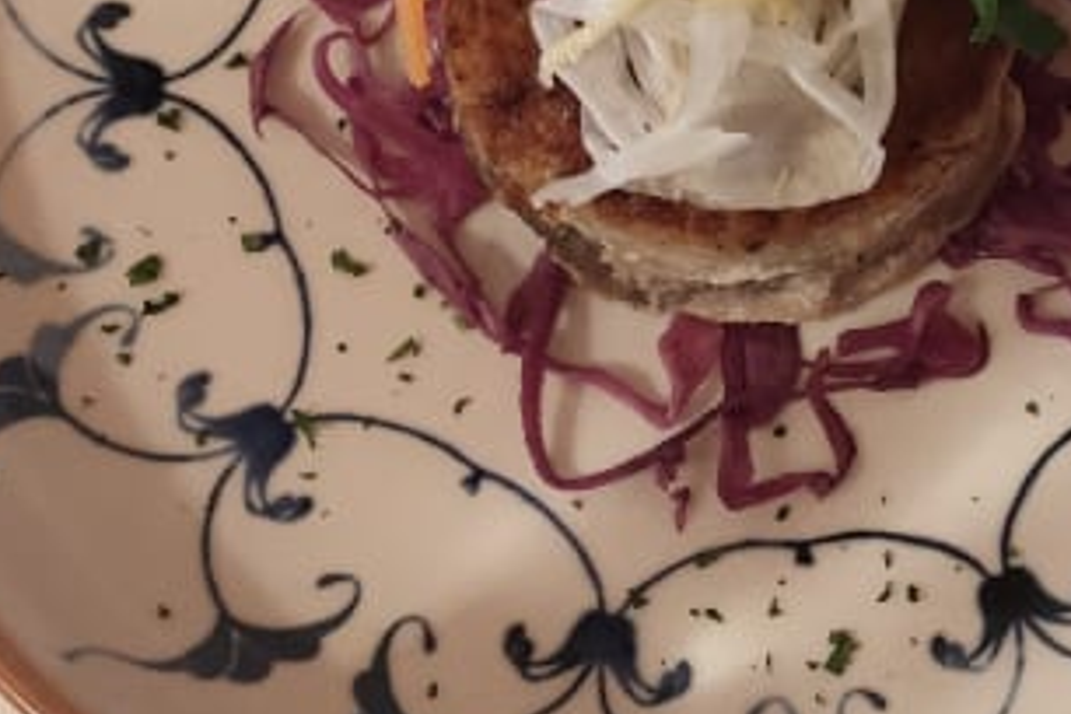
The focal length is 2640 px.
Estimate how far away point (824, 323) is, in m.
0.397
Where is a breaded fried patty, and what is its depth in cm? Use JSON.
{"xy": [705, 239], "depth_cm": 39.3}
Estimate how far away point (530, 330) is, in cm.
39.0
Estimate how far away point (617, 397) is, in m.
0.386
